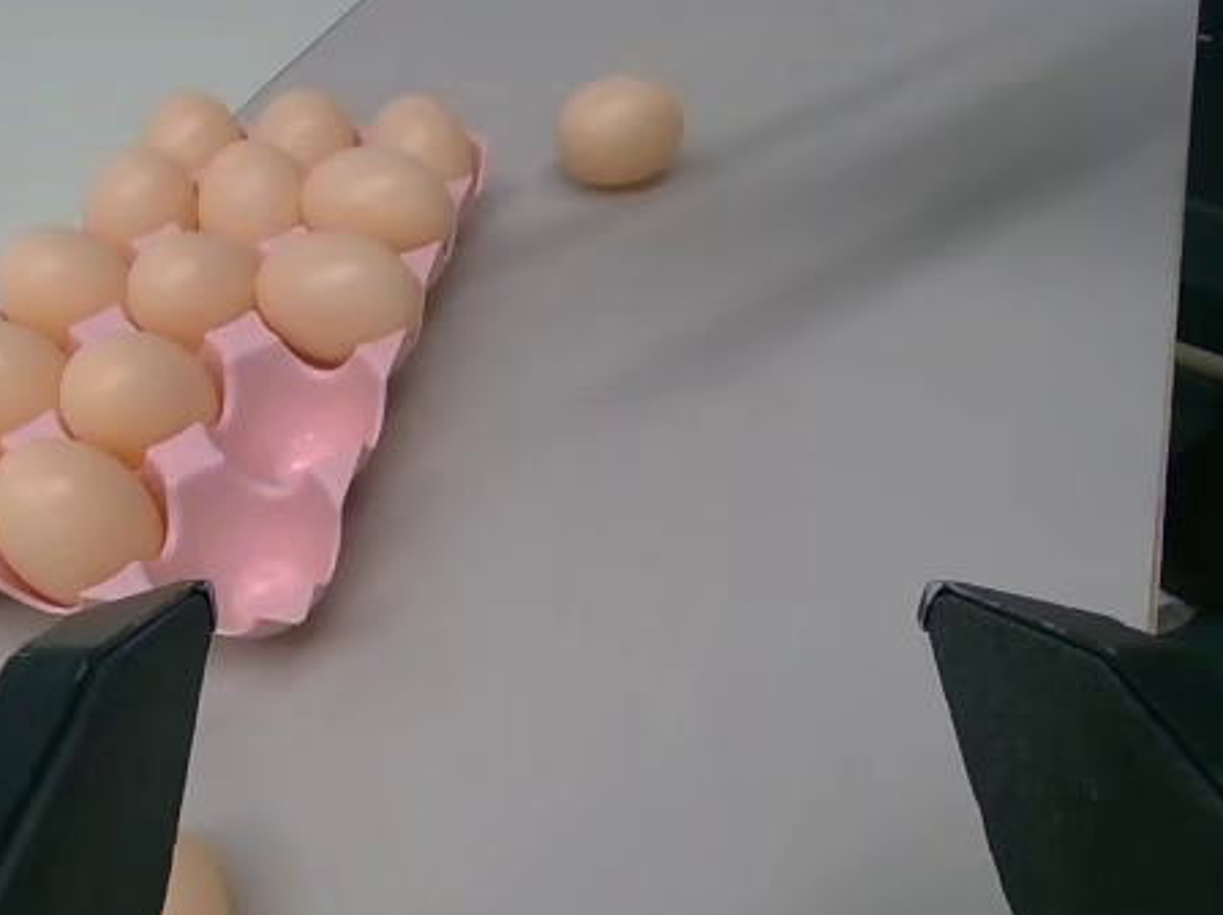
Q1. check: width of the egg < 86 mm?
A1. yes

